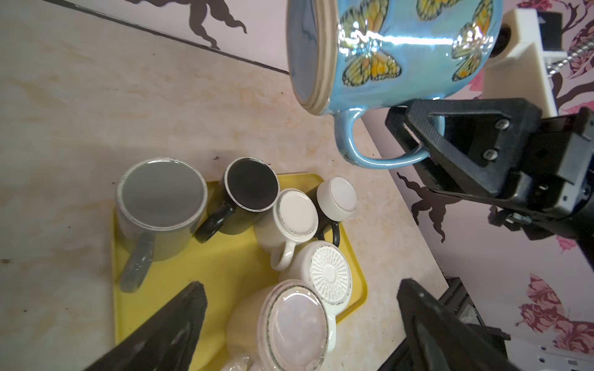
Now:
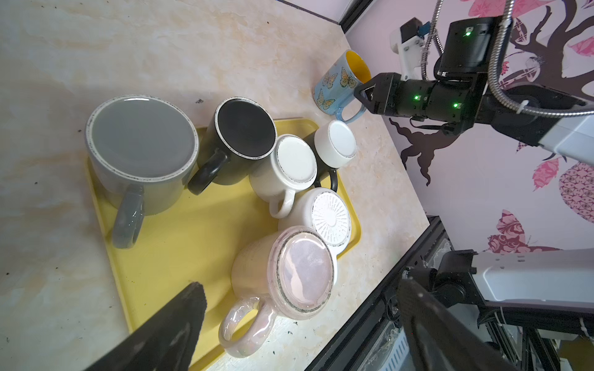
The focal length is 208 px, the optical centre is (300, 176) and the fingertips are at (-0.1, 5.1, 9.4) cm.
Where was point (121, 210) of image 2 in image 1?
[132, 255]
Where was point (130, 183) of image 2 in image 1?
[144, 231]
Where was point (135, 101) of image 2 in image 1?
[160, 163]
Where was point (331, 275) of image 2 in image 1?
[324, 337]
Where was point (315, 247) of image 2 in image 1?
[309, 303]
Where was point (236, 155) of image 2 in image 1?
[240, 208]
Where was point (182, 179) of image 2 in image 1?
[190, 228]
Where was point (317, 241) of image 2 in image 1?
[311, 296]
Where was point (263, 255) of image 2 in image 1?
[256, 309]
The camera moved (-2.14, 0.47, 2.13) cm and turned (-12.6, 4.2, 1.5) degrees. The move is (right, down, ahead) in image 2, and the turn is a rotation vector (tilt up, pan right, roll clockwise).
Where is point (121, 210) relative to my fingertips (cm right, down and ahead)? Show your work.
In image 1: (132, 255)
Lens distortion: small
Without the rotation = (132, 255) rotated by (12.6, -4.2, -1.5) degrees = (118, 214)
Disparity in y = 214 − 210 = 4 px, too small to triangulate
Depth ≈ 16.9 cm
Right of the camera ≈ -14.6 cm
Down from the camera ≈ 2.6 cm
From the fingertips = (right, down, depth) − fingertips = (-14.6, 2.6, 16.9) − (-0.1, 5.1, 9.4) = (-14.5, -2.5, 7.5) cm
Would closing now pinch that exact spot? no
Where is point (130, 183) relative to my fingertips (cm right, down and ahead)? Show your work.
In image 1: (144, 231)
Lens distortion: small
Without the rotation = (144, 231) rotated by (12.6, -4.2, -1.5) degrees = (126, 190)
Disparity in y = 190 − 183 = 7 px, too small to triangulate
Depth ≈ 15.7 cm
Right of the camera = (x − centre x) × depth / focal length = (130 − 300) × 15.7 / 208 = -12.8 cm
Down from the camera = (y − centre y) × depth / focal length = (183 − 176) × 15.7 / 208 = 0.5 cm
From the fingertips = (right, down, depth) − fingertips = (-12.8, 0.5, 15.7) − (-0.1, 5.1, 9.4) = (-12.7, -4.6, 6.3) cm
Would closing now pinch that exact spot? no
